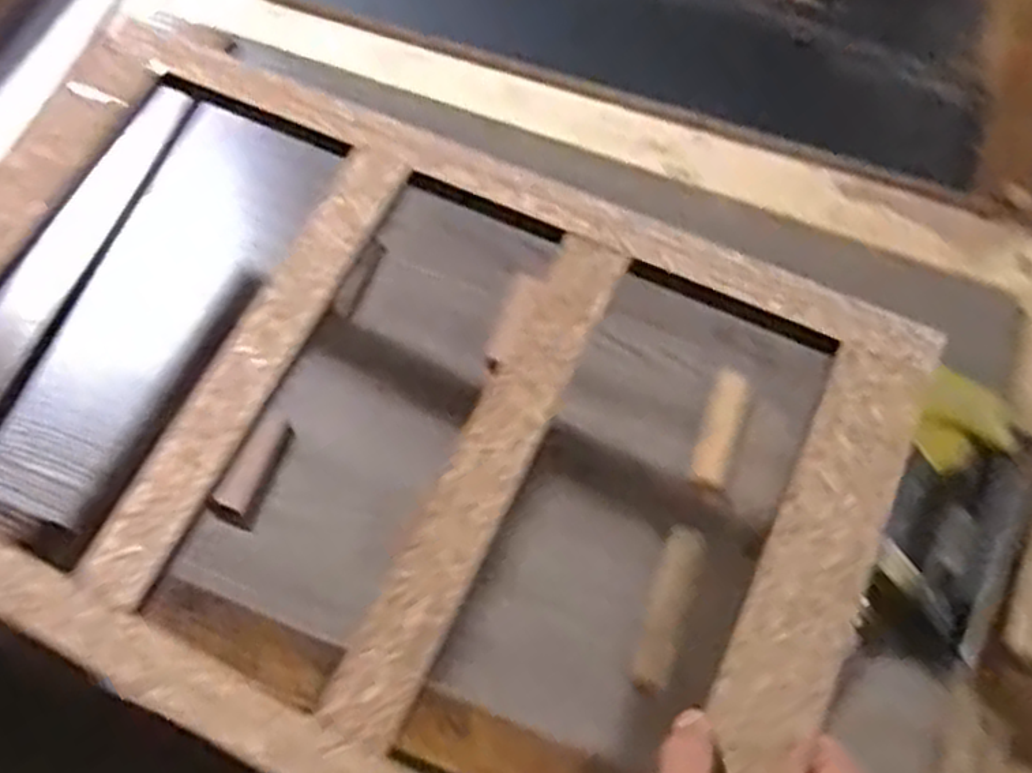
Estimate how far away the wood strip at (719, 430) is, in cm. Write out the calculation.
Edge pixels: (737, 370), (703, 489)
Actual size ≈ 9.4 cm
Size in the image = sqrt((737 - 703)^2 + (489 - 370)^2) = 124 px
Focal length ≈ 980 px
Distance = focal length * actual size / size in the image = 980 * 9.4 / 124 = 74.3 cm
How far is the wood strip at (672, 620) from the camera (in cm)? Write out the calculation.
Edge pixels: (688, 527), (646, 693)
Actual size ≈ 12.1 cm
Size in the image = sqrt((688 - 646)^2 + (693 - 527)^2) = 171 px
Distance = focal length * actual size / size in the image = 980 * 12.1 / 171 = 69.3 cm
